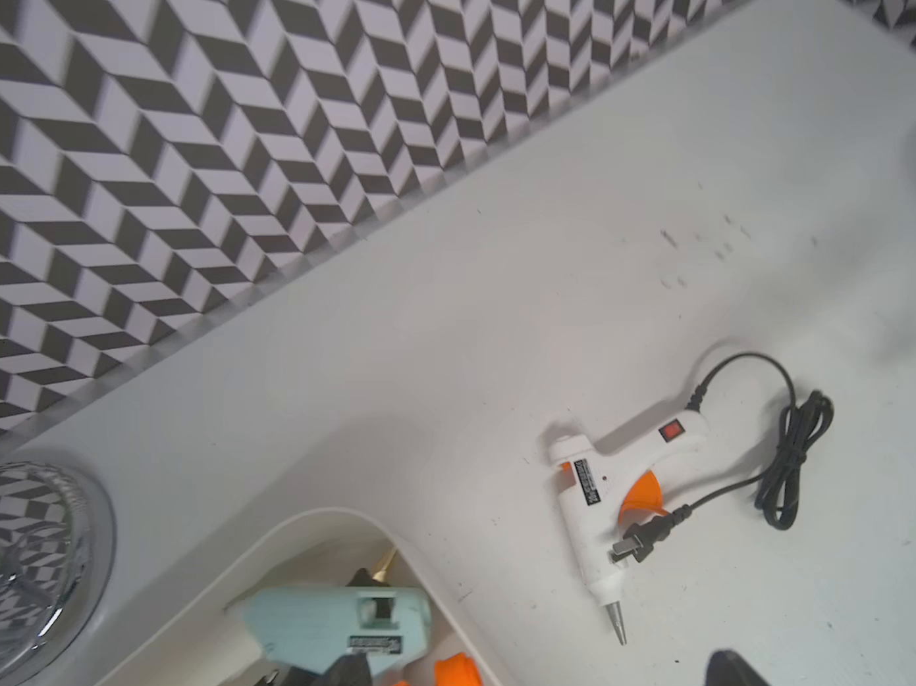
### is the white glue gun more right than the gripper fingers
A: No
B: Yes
B

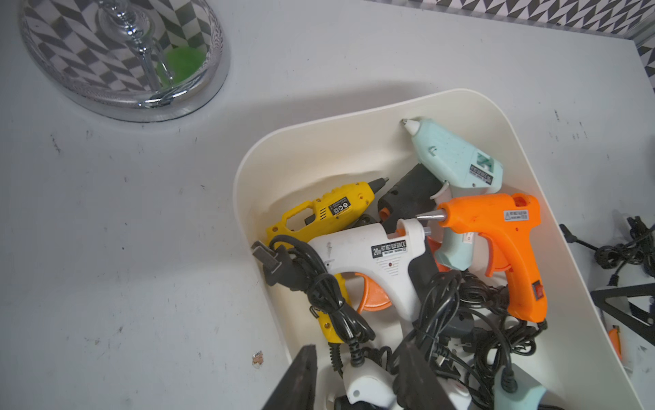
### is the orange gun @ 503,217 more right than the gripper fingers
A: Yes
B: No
A

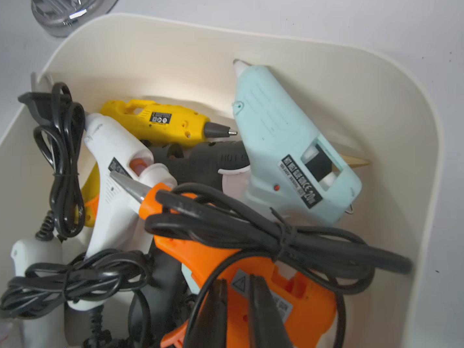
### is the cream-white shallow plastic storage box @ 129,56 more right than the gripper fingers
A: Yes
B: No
B

